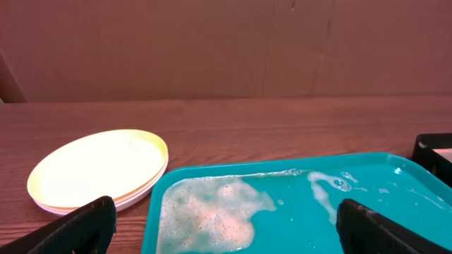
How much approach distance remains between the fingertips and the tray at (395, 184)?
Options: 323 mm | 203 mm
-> 203 mm
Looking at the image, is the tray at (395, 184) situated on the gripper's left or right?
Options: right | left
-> right
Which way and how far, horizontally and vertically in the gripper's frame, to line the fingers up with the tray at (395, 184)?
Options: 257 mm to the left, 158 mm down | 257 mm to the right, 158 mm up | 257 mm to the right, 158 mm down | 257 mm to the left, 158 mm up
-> 257 mm to the right, 158 mm down
